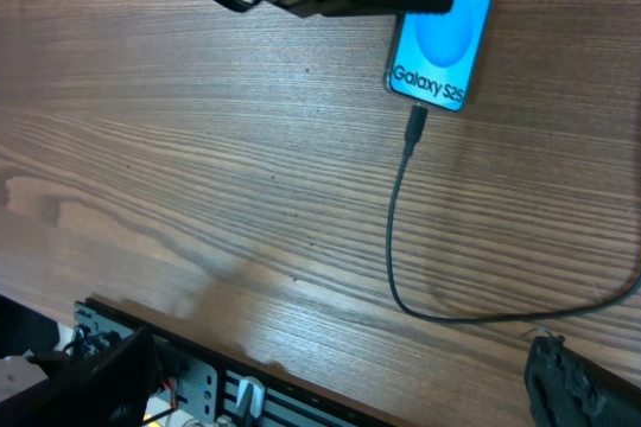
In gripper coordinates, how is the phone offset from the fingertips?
6.2 centimetres right, 7.0 centimetres up and 20.5 centimetres forward.
